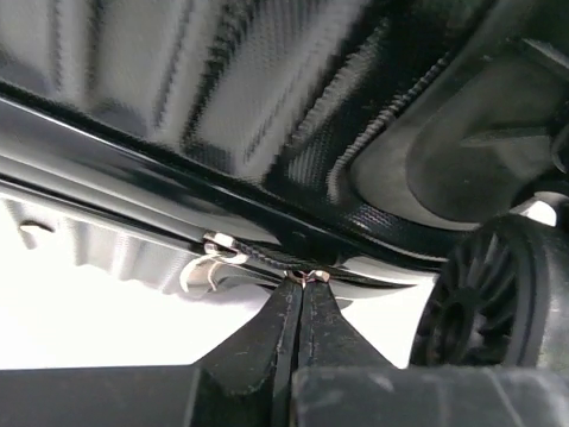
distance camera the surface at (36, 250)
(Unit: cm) About 22.3 centimetres.
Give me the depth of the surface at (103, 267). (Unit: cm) Close to 23.0 centimetres.
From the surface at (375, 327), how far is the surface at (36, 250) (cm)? That's roughly 19.0 centimetres.
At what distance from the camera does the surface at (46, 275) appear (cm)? The camera is 23.0 centimetres from the surface at (46, 275).
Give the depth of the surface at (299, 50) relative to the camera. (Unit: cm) The surface at (299, 50) sits about 8.7 centimetres away.
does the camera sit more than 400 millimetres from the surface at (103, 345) no
